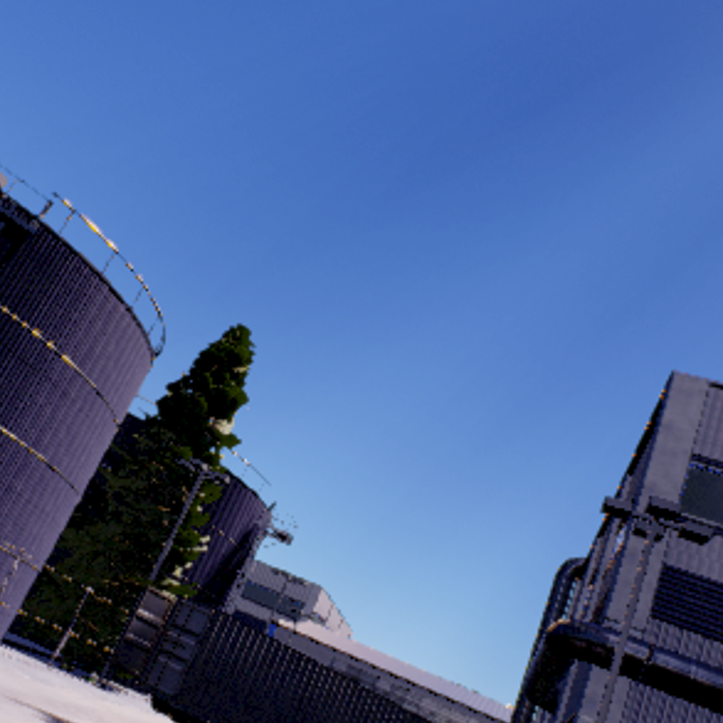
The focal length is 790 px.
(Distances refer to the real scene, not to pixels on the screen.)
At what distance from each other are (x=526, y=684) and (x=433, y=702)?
39.7 meters

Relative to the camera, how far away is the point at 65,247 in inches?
975

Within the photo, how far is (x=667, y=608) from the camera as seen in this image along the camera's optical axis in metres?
21.1

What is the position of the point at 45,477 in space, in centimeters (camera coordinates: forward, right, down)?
(2542, -1075, 395)

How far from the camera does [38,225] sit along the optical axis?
22052 millimetres

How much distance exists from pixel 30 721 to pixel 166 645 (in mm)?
3799

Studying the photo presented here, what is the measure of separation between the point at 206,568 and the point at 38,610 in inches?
430

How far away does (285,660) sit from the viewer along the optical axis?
19.5 meters

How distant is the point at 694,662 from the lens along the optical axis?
1923cm

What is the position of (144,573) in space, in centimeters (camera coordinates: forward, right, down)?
(3546, -1024, 995)

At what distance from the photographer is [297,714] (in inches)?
770

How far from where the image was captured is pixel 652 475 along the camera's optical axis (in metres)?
22.7

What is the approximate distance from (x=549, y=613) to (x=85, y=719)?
29398 millimetres

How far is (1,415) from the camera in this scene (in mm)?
23209

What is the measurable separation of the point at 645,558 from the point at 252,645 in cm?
970

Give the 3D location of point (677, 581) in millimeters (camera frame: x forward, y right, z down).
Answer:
(21455, 8002, 5745)

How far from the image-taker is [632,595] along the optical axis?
19417mm

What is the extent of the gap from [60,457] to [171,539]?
8768 mm
